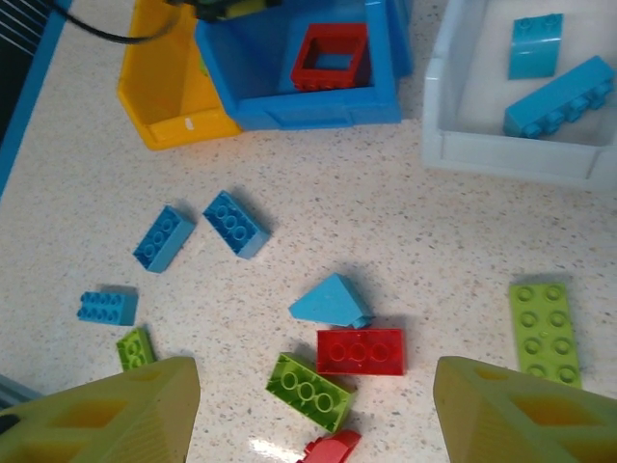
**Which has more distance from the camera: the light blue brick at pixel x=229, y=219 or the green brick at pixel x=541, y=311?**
the light blue brick

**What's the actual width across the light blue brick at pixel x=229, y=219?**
about 31 millimeters

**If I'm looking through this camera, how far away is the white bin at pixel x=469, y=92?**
about 308 millimeters

